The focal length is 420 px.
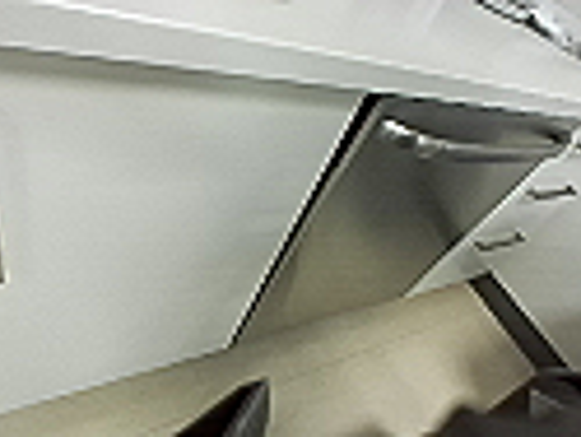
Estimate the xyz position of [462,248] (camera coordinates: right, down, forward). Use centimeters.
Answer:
(51.4, 9.1, 122.2)

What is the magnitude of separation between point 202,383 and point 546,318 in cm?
117.6

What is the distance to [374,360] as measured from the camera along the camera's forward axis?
1280mm

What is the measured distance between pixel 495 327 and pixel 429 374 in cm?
44.2

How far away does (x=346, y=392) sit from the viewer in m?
1.174

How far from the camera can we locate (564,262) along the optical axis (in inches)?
52.72

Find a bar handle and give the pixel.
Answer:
[471,146]

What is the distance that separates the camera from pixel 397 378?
126.5 centimetres

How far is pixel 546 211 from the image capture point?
128.2 centimetres

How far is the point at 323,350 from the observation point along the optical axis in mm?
1240

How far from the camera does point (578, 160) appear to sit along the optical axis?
1.044 m

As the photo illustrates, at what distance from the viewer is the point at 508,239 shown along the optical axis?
1.330 metres

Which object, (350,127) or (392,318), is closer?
(350,127)

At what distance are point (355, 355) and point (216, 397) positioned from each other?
1.447 ft

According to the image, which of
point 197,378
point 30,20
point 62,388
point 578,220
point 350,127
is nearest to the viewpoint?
point 30,20

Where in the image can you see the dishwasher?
[388,220]

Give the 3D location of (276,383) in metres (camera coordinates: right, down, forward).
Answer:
(-0.035, 0.436, 1.118)

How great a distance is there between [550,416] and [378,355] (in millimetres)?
1074

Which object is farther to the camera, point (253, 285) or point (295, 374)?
point (295, 374)
